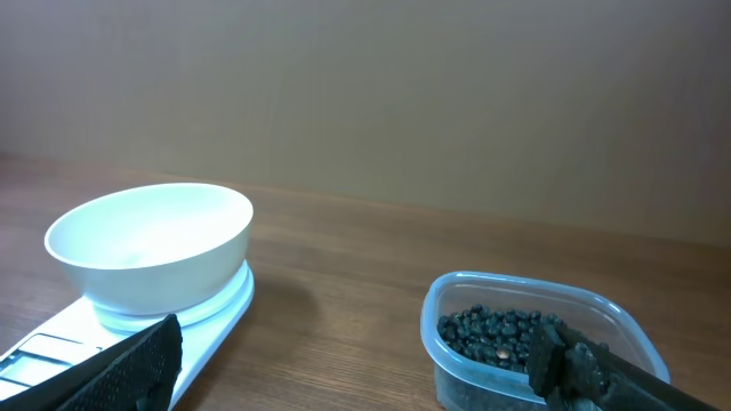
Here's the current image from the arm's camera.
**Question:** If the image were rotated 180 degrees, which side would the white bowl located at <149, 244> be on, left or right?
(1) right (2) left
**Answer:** (1)

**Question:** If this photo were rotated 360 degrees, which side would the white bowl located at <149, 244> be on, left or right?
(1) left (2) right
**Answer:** (1)

